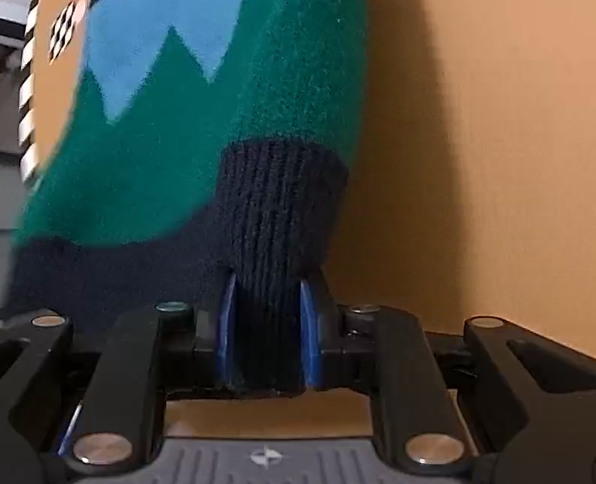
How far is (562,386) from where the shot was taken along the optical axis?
0.259ft

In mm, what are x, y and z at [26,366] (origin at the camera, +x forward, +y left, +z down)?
(73, 38, 19)

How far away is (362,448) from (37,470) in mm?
37

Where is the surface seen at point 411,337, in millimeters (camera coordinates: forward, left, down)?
(90, -19, 16)

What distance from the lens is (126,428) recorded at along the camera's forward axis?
0.064 metres

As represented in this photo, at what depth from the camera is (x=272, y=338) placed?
0.402 feet

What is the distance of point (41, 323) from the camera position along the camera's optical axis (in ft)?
0.290

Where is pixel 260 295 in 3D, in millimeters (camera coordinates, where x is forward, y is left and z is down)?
(122, 8, 12)

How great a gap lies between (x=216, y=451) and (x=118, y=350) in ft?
0.094

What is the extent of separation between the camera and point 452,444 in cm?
6.2

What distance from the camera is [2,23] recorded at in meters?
1.878

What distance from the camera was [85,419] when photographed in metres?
0.064

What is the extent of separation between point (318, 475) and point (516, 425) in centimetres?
2.9

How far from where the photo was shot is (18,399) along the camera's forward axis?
0.213 ft

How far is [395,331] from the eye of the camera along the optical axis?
0.302ft
